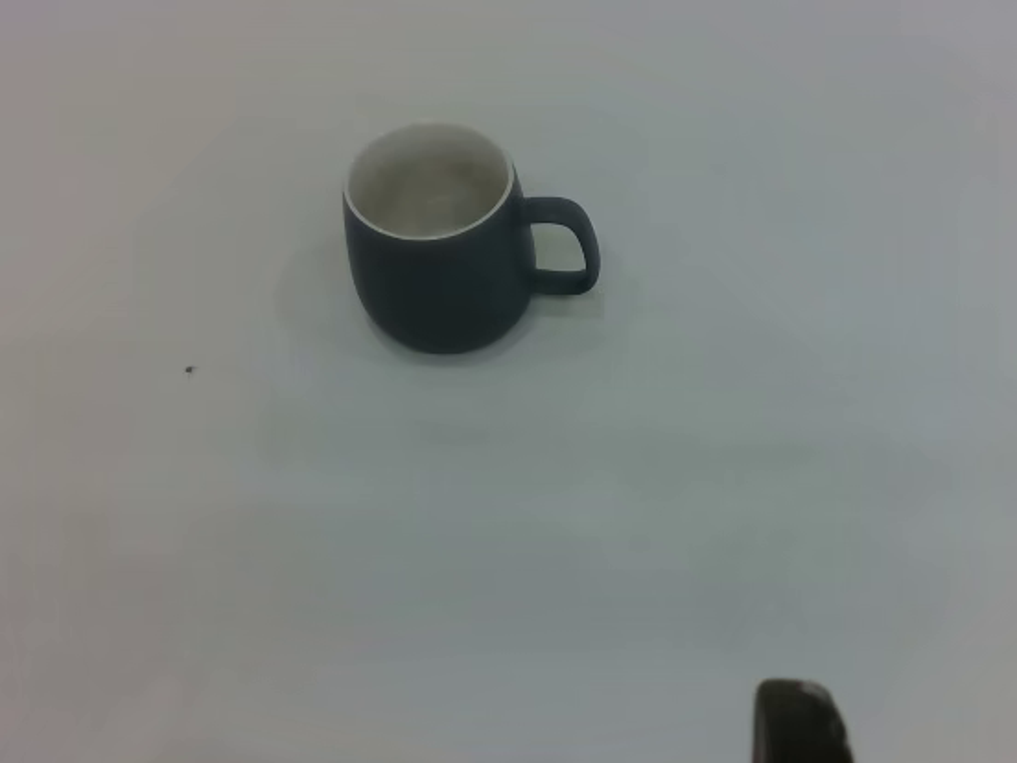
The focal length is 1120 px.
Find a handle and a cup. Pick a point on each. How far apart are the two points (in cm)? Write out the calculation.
Handle: at (542, 211), depth ≈ 55.1 cm
Cup: at (439, 216), depth ≈ 56.9 cm
Difference across the image ≈ 5.3 cm
Depth difference = 56.9 - 55.1 = 1.8 cm
Distance = sqrt(difference across the image^2 + depth difference^2) = sqrt(5.3^2 + 1.8^2) = 5.6 cm
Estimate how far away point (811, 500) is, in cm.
51.5
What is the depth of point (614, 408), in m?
0.546
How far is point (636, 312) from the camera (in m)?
0.575
